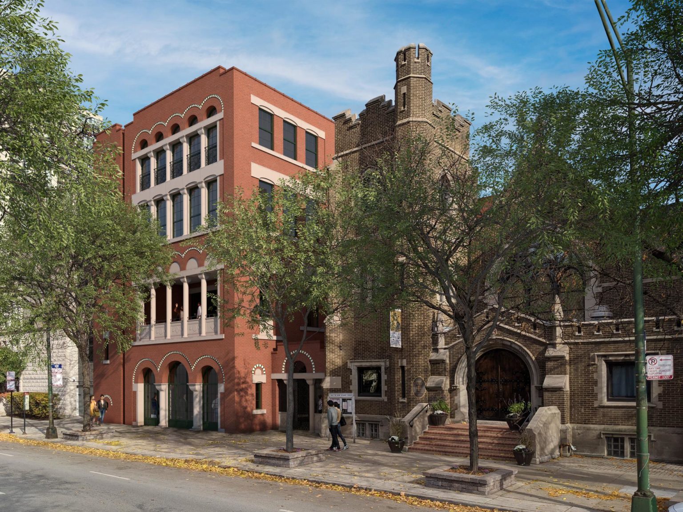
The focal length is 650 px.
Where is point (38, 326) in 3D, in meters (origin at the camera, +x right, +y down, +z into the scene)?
(-16.87, 3.95, 36.06)

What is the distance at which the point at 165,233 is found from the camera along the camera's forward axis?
1390 inches

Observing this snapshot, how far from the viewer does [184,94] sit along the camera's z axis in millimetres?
35094

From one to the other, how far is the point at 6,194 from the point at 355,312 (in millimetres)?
11217

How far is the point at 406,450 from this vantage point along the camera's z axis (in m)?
23.3

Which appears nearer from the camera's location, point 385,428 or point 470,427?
point 470,427

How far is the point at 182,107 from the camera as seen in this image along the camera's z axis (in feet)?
115

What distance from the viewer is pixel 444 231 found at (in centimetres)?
1680

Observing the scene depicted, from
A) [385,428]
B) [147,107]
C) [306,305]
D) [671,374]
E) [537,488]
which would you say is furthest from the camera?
[147,107]

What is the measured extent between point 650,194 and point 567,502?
706cm

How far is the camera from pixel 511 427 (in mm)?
22469

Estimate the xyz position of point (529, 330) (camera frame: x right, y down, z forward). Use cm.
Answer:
(688, 274, 2364)

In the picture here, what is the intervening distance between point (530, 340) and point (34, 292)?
20.9 meters

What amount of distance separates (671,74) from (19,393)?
152ft

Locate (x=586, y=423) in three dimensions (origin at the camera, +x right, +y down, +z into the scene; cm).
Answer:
(833, 569, 2198)

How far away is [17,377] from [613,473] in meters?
43.1

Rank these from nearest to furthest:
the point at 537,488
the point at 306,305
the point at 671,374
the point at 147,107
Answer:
the point at 671,374 < the point at 537,488 < the point at 306,305 < the point at 147,107

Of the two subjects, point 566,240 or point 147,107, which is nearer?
point 566,240

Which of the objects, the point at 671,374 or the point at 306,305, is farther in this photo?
the point at 306,305

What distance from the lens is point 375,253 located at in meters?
17.7

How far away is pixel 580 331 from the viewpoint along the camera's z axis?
22531 millimetres

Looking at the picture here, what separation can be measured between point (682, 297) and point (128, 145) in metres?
30.9

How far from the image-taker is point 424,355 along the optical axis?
26.2m
